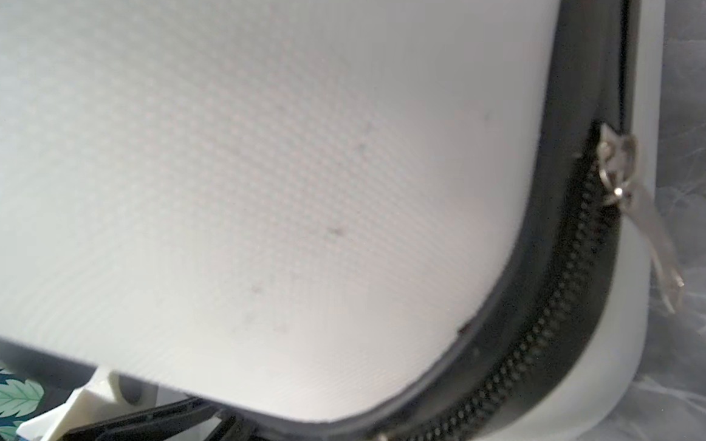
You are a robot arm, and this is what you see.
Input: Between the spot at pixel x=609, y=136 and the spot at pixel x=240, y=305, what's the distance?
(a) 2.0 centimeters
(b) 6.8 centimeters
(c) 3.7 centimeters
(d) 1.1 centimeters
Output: (b)
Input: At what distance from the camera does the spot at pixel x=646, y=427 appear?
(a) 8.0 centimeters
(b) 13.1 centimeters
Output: (b)
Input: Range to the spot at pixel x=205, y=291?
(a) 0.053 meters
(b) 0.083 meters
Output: (a)
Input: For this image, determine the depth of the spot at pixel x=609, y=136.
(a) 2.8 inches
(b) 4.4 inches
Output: (a)
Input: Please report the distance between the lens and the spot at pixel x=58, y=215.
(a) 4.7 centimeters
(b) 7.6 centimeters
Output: (a)
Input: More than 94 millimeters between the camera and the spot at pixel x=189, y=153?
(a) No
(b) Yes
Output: (a)
